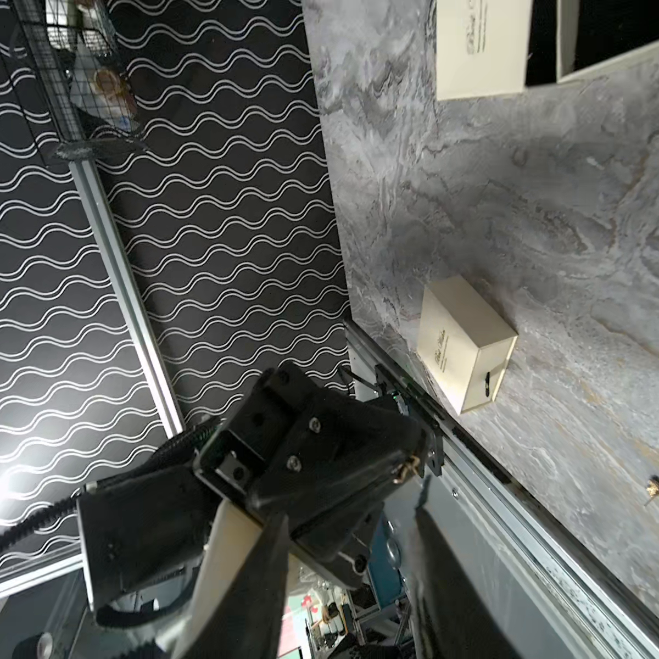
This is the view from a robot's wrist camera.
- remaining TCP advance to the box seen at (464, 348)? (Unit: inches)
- 7.3 inches
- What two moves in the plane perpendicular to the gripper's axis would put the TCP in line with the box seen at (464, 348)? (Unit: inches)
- 3.3 inches right, then 2.2 inches down
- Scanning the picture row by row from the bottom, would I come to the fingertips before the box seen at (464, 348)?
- yes
